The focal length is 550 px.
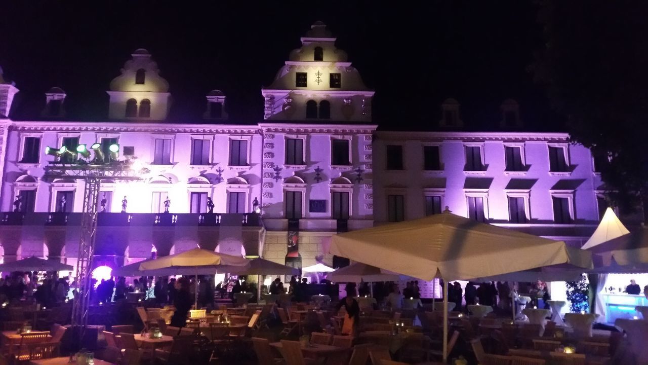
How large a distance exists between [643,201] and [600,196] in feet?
56.2

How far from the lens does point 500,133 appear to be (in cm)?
3456

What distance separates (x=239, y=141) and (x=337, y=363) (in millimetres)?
25581

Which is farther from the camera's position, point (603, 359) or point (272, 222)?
point (272, 222)

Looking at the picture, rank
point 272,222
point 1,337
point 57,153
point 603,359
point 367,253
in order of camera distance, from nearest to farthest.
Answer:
point 367,253, point 603,359, point 1,337, point 57,153, point 272,222

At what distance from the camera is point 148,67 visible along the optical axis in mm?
35125

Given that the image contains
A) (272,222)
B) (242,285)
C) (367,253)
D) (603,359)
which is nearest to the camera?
(367,253)

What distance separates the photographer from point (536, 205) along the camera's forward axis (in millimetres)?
34312

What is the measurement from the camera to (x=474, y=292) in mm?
26266

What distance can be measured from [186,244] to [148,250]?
2256 mm

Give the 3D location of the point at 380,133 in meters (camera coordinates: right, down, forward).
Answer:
(3.51, -3.07, 34.38)

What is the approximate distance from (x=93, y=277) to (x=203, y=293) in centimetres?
1080

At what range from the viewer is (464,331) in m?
14.6

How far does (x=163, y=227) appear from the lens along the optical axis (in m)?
31.4

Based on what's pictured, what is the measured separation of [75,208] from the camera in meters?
33.1

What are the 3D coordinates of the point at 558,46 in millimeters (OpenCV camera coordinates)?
(7130, -4130, 16797)

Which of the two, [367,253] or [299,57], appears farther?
[299,57]

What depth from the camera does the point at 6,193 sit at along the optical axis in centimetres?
3312

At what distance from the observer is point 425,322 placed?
1691 centimetres

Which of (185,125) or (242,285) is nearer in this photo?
(242,285)

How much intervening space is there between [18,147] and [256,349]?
29.9 m

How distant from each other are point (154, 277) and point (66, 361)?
24.0 m

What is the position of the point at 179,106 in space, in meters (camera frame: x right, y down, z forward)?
(-9.21, -4.85, 35.22)
